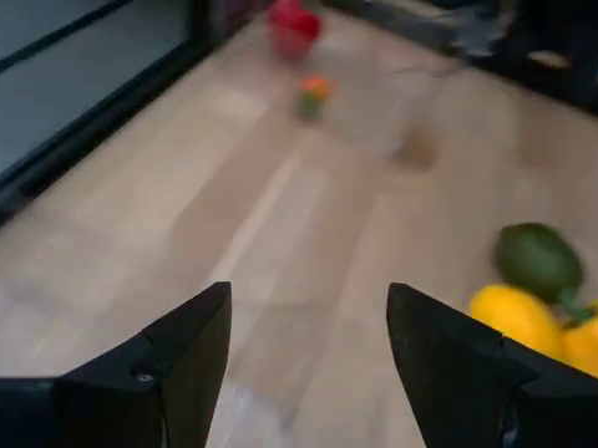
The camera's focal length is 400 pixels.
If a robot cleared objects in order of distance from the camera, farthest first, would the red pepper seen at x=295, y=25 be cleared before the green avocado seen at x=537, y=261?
yes
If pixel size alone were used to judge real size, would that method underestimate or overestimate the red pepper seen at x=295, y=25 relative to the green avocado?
underestimate
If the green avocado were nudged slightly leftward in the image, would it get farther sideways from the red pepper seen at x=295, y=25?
no
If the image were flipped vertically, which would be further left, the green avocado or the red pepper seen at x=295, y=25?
the red pepper
